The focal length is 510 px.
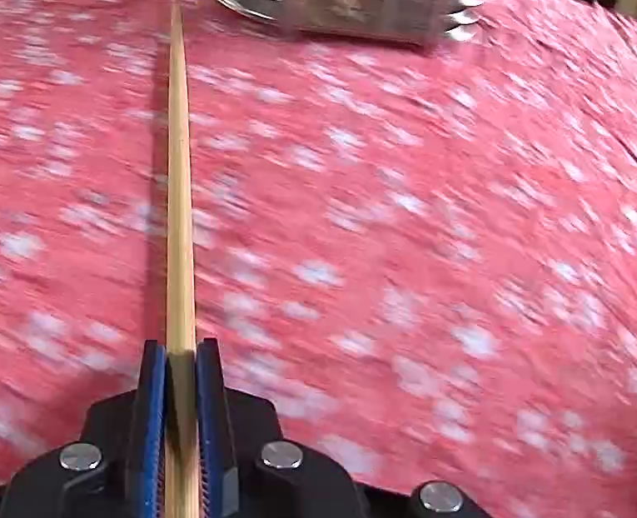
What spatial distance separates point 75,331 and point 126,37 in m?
0.15

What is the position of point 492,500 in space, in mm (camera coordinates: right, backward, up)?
(49, -120, -62)

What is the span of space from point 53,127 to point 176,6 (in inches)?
4.17

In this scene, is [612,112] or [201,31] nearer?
[201,31]

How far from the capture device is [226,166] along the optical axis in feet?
0.55

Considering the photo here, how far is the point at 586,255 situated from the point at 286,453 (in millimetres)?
154

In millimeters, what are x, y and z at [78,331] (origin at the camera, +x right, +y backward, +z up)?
(-62, -123, -20)

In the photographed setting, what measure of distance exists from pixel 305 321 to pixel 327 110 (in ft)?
0.31

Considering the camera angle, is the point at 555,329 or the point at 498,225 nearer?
the point at 555,329

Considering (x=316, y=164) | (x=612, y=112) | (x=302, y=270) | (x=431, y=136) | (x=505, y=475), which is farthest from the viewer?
(x=612, y=112)

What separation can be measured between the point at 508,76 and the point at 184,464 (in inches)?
9.53

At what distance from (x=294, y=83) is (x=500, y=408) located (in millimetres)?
147

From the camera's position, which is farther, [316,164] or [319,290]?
[316,164]

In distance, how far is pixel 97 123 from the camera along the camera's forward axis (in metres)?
0.17

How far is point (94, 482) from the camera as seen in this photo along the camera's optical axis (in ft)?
0.22

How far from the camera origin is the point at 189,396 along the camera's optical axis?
109 millimetres

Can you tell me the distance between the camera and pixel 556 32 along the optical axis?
1.021 ft

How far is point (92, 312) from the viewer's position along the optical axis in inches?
5.01

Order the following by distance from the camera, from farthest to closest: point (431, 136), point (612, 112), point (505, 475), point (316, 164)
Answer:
point (612, 112)
point (431, 136)
point (316, 164)
point (505, 475)

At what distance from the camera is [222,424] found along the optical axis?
0.08 meters

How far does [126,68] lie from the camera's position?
19.4 centimetres

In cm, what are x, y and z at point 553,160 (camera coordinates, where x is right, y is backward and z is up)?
(10.8, -21.3, 4.1)

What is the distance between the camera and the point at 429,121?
0.21 metres
